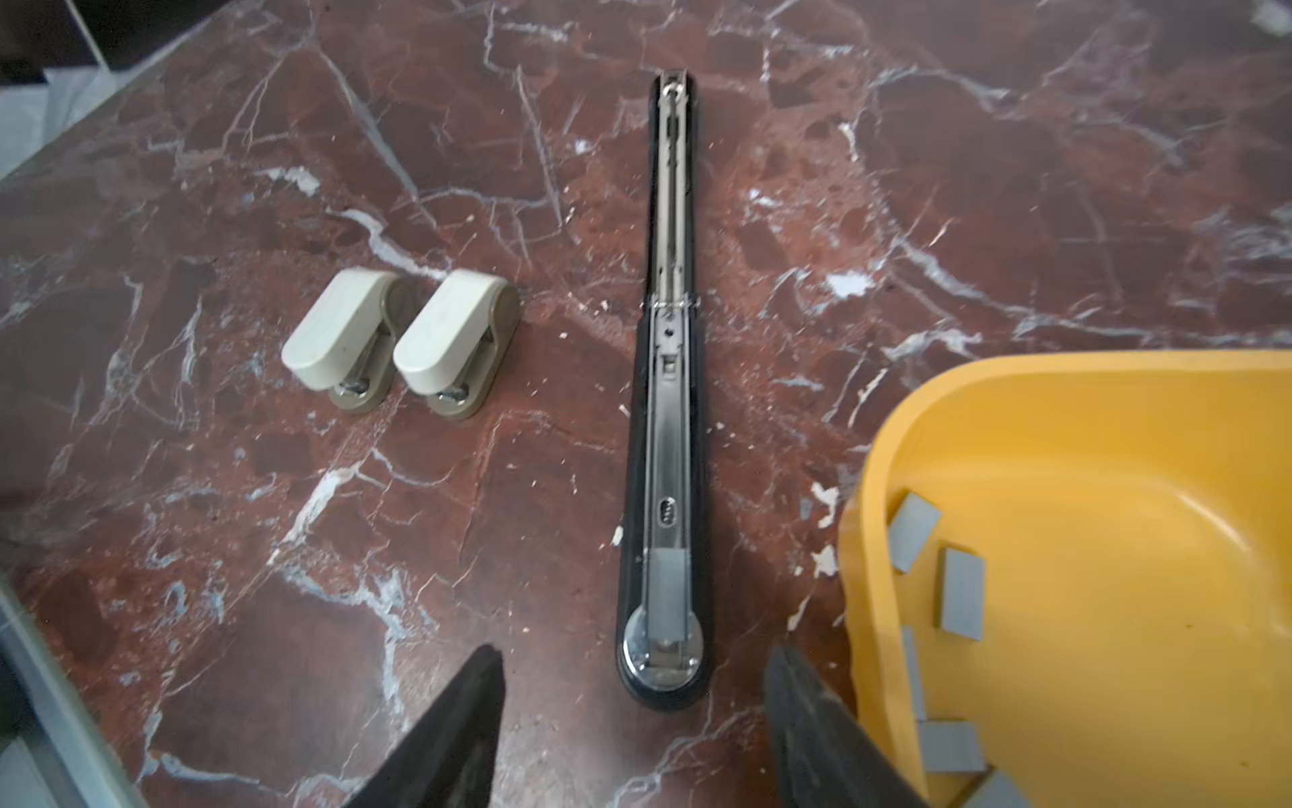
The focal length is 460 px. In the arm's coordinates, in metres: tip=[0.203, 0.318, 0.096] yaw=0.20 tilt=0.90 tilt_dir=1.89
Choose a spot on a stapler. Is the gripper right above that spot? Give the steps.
Stapler: pixel (668, 419)
Going straight down, the gripper lands at: (650, 653)
Offset right in the image ≈ 0.009 m
Offset up in the image ≈ 0.076 m
Image right, in the arm's axes = (cos(yaw), sin(yaw)) = (cos(0.20), sin(0.20)) = (0.980, 0.199)
Image up, in the arm's axes = (-sin(yaw), cos(yaw)) = (-0.199, 0.980)
Move = offset right · image right + offset up · image up = 0.009 · (0.980, 0.199) + 0.076 · (-0.199, 0.980) = (-0.006, 0.076) m
New position = tip + move = (0.203, 0.318) + (-0.006, 0.076) = (0.197, 0.394) m
Length of the move = √((-0.006)² + 0.076²) = 0.076 m
Lined up (within 0.02 m)? 0.076 ≥ 0.02, so no
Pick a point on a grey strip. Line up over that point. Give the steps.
Grey strip: pixel (668, 591)
Going straight down, the gripper lands at: (650, 653)
Offset right in the image ≈ 0.007 m
Offset up in the image ≈ 0.017 m
Image right, in the arm's axes = (cos(yaw), sin(yaw)) = (cos(0.20), sin(0.20)) = (0.980, 0.199)
Image up, in the arm's axes = (-sin(yaw), cos(yaw)) = (-0.199, 0.980)
Move = offset right · image right + offset up · image up = 0.007 · (0.980, 0.199) + 0.017 · (-0.199, 0.980) = (0.003, 0.018) m
New position = tip + move = (0.203, 0.318) + (0.003, 0.018) = (0.206, 0.336) m
Length of the move = √(0.003² + 0.018²) = 0.018 m
Lined up before moving (within 0.02 m)? 0.018 < 0.02, so yes
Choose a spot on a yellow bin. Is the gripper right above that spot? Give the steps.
Yellow bin: pixel (873, 490)
Going straight down, the gripper lands at: (650, 653)
Offset right in the image ≈ 0.065 m
Offset up in the image ≈ 0.038 m
Image right, in the arm's axes = (cos(yaw), sin(yaw)) = (cos(0.20), sin(0.20)) = (0.980, 0.199)
Image up, in the arm's axes = (-sin(yaw), cos(yaw)) = (-0.199, 0.980)
Move = offset right · image right + offset up · image up = 0.065 · (0.980, 0.199) + 0.038 · (-0.199, 0.980) = (0.056, 0.050) m
New position = tip + move = (0.203, 0.318) + (0.056, 0.050) = (0.259, 0.368) m
Length of the move = √(0.056² + 0.050²) = 0.075 m
Lined up (within 0.02 m)? 0.075 ≥ 0.02, so no
